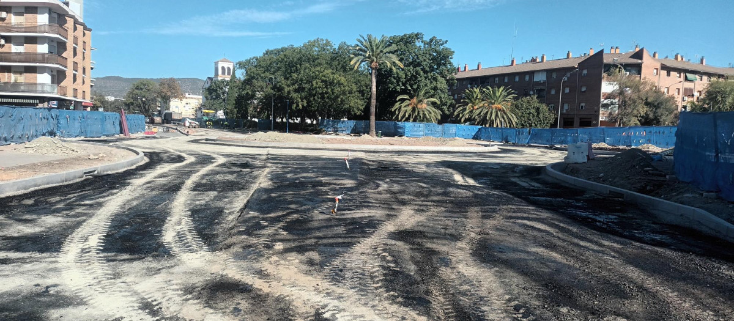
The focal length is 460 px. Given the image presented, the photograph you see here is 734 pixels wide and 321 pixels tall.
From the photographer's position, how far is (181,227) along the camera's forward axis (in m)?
7.04

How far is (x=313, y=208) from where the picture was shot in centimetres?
875

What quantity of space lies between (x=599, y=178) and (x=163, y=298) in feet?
43.1

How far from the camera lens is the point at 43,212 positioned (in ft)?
25.9

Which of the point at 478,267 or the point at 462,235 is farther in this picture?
the point at 462,235

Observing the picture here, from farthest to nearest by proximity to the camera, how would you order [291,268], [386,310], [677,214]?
1. [677,214]
2. [291,268]
3. [386,310]

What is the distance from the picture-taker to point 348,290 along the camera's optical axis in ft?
14.7

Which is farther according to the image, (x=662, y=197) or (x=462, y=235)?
(x=662, y=197)

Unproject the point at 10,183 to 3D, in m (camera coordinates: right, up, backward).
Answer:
(-7.59, -0.50, -9.77)

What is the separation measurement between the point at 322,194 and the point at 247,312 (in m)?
6.55

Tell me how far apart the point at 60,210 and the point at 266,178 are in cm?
571

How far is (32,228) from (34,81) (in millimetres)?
53633

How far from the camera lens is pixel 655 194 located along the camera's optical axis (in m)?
11.2

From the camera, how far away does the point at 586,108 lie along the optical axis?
69438 millimetres

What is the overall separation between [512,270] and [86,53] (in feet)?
255

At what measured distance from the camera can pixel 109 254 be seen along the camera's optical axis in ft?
18.2

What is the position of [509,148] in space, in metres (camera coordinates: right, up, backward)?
(12.16, 0.99, -39.00)

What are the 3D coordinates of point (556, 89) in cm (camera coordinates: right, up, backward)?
(3047, 1142, -7375)

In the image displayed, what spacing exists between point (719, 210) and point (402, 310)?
801 centimetres

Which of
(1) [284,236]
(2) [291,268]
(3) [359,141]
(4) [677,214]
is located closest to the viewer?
(2) [291,268]

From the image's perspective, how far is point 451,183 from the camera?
43.5 feet

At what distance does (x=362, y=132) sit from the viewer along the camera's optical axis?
209ft

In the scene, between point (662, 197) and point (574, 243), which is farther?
point (662, 197)
